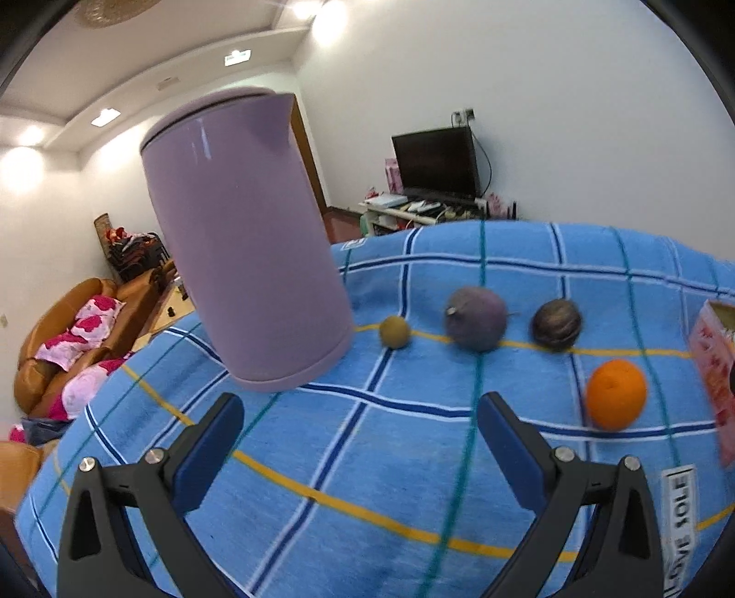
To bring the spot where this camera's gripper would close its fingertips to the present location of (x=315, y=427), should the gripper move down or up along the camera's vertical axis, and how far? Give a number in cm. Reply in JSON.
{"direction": "down", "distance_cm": 4.3}

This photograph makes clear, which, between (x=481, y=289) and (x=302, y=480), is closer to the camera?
(x=302, y=480)

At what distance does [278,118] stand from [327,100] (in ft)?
11.800

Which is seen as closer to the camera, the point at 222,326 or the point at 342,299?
the point at 222,326

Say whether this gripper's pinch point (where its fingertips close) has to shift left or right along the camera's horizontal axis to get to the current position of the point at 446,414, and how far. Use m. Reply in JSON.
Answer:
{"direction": "right", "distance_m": 0.057}

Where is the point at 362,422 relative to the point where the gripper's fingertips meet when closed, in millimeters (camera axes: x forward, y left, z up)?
(47, -3, -37)

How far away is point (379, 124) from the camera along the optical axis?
2.145 meters

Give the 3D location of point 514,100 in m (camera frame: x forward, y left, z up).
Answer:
(0.968, -0.810, 1.114)

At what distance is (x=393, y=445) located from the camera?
0.157m

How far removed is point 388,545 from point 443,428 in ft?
0.261

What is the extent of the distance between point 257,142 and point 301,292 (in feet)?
0.365

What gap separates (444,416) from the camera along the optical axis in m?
0.166

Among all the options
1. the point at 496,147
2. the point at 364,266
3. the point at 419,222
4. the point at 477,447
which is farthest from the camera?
the point at 419,222

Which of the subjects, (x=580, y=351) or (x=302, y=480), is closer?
(x=302, y=480)

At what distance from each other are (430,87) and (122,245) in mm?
3822

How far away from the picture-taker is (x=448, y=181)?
159.5 cm

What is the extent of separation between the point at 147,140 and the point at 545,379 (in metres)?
0.331

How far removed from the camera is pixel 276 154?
0.161 metres

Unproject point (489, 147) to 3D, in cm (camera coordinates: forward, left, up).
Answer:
(130.2, -76.7, 97.7)

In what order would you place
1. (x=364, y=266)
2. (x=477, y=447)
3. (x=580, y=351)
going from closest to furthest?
(x=477, y=447)
(x=580, y=351)
(x=364, y=266)

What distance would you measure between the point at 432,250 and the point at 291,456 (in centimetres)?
22.3

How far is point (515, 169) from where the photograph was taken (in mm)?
1227

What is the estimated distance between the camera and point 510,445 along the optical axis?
78mm

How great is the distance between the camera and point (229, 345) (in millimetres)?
208

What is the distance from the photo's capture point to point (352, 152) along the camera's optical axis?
110.99 inches

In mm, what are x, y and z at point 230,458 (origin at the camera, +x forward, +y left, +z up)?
(168, 92, -103)

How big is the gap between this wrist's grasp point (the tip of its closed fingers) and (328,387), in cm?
9.0
